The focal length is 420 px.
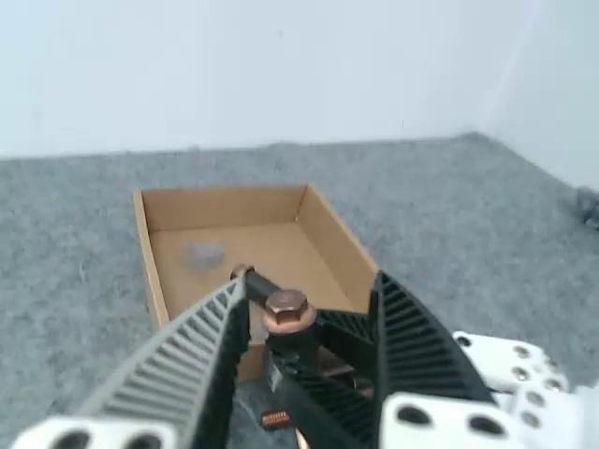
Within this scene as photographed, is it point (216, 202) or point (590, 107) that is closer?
point (216, 202)

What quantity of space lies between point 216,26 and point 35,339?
0.312 meters

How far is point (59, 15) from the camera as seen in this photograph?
33.8 cm

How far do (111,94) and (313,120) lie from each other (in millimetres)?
237

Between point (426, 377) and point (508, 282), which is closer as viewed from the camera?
point (426, 377)

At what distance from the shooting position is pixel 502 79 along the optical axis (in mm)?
680

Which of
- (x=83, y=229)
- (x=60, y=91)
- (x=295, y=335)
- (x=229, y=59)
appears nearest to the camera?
(x=295, y=335)

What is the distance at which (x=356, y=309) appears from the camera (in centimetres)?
31.8

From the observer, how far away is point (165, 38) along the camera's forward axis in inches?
15.33

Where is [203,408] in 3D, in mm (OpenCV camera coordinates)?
(-17, 33, 78)

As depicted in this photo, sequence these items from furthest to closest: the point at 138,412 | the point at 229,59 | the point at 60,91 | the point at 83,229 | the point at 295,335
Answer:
the point at 229,59, the point at 60,91, the point at 83,229, the point at 295,335, the point at 138,412

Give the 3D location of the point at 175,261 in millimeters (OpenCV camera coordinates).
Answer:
(-91, 27, 314)

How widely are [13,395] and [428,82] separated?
1.911 ft

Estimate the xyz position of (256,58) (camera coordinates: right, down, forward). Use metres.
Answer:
(-0.043, -0.176, 0.446)

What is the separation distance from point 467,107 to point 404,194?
28.4 cm

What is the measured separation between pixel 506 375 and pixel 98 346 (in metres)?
0.216

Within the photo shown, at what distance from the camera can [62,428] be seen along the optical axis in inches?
2.69

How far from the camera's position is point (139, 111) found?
41.6cm

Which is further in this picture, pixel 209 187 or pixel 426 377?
pixel 209 187

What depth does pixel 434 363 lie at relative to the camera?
3.38 inches

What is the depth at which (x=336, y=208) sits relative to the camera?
0.431m

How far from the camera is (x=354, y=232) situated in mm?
402

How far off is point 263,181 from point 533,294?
0.277 m
